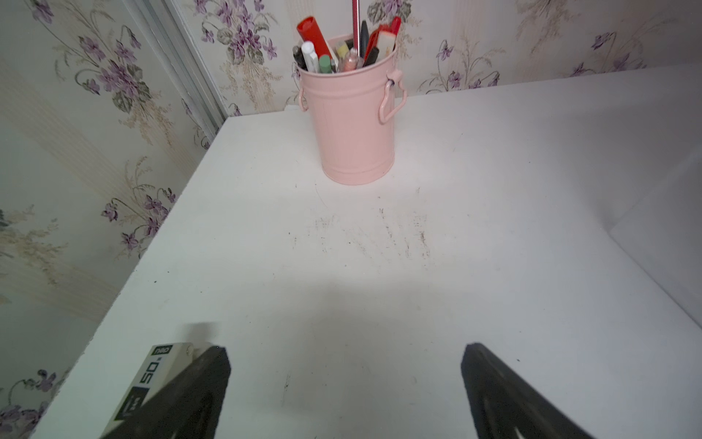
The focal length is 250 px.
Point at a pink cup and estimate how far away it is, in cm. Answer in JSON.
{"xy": [352, 98], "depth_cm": 21.4}
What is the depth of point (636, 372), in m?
0.15
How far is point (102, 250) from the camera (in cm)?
28.6
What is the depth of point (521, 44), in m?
0.36
